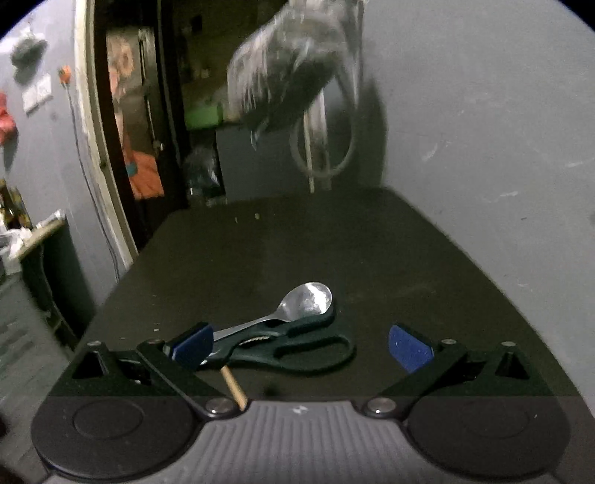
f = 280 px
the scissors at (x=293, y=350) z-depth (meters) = 0.214
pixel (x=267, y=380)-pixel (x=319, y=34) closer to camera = pixel (x=267, y=380)
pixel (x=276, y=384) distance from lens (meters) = 0.191
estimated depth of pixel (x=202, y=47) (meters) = 1.414
